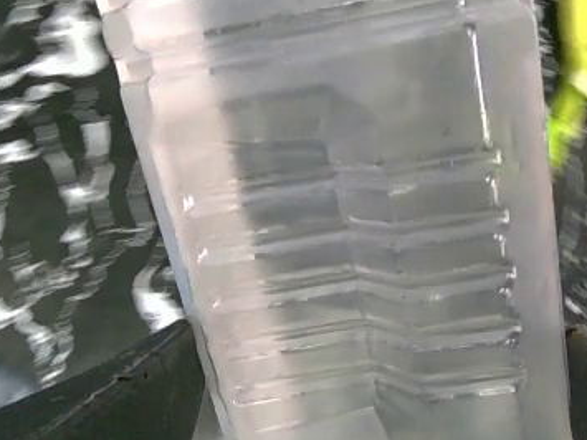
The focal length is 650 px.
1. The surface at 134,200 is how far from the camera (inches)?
about 13.6 in
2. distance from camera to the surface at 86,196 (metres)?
about 0.338 m
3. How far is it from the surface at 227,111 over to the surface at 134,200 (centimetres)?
about 22.9 cm
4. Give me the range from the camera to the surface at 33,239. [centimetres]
about 32.7 cm
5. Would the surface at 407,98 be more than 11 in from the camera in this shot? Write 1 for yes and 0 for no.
0
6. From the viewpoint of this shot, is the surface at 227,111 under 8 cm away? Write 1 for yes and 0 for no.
0
